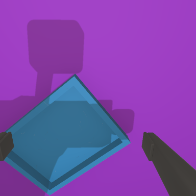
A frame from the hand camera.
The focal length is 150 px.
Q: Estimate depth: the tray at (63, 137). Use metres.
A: around 0.173 metres
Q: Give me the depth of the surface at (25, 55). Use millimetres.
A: around 142 millimetres
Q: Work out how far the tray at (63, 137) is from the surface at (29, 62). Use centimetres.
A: around 9.2 centimetres
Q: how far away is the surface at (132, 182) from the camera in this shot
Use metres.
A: around 0.209 metres
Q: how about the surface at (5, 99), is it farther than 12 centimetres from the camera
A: yes
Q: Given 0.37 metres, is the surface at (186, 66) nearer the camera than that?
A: yes
